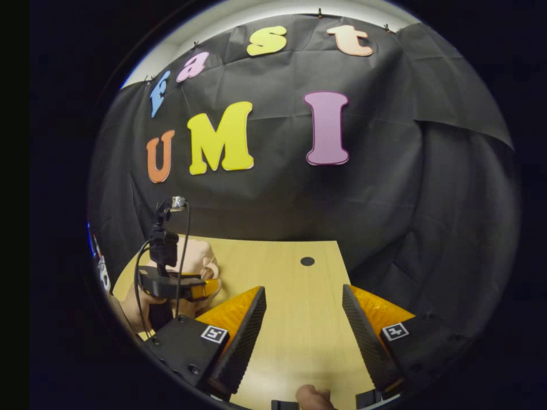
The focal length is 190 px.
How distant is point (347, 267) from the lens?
33.11 inches

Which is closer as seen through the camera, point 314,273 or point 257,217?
point 314,273

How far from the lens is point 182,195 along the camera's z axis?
844 mm

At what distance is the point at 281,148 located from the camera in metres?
0.639

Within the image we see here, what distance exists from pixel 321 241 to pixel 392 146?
1.941 ft

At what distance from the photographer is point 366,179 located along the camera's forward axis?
25.94 inches

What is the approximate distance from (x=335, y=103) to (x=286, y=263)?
72.5cm

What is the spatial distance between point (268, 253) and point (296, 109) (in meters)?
0.660

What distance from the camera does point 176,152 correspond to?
76.3 cm

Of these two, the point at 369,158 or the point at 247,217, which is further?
the point at 247,217

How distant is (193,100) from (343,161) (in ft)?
2.527

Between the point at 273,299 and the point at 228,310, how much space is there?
1.445 feet

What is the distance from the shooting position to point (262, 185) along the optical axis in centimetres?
70.7

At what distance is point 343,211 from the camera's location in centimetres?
72.2

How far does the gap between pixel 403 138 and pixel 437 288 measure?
88.2 centimetres

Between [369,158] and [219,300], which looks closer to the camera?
[219,300]

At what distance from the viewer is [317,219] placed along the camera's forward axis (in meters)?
0.753

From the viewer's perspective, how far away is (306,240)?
2.640ft

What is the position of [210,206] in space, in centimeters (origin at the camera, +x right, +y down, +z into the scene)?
(-30.2, 1.0, 80.8)

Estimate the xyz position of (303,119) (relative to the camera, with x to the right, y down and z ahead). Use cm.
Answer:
(9.8, -36.0, 58.3)

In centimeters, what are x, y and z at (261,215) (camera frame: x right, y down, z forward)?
(-5.2, 5.2, 77.8)
